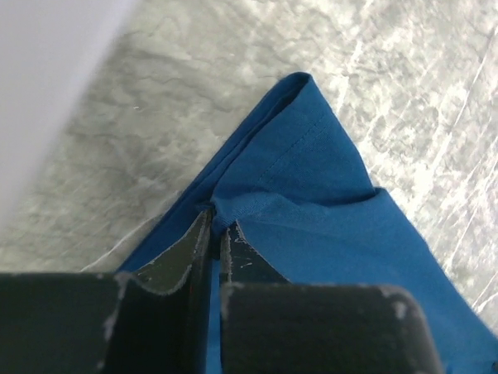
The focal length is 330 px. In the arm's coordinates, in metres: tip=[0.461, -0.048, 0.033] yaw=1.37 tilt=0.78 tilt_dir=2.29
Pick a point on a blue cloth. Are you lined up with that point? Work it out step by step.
Blue cloth: pixel (289, 177)
Where the gripper would land, going straight down: (204, 209)
Gap right in the picture ≈ 0.051 m
Gap up in the picture ≈ 0.010 m
Picture right, in the arm's axes = (cos(yaw), sin(yaw)) = (cos(1.37), sin(1.37)) = (0.199, 0.980)
Picture up, in the arm's axes = (-sin(yaw), cos(yaw)) = (-0.980, 0.199)
Move = gap right × picture right + gap up × picture up = 0.051 × (0.199, 0.980) + 0.010 × (-0.980, 0.199) = (0.000, 0.052) m
New position = tip + move = (0.461, -0.048) + (0.000, 0.052) = (0.461, 0.004) m
Length of the move = √(0.000² + 0.052²) = 0.052 m
Lined up (within 0.02 m)? 0.052 ≥ 0.02, so no
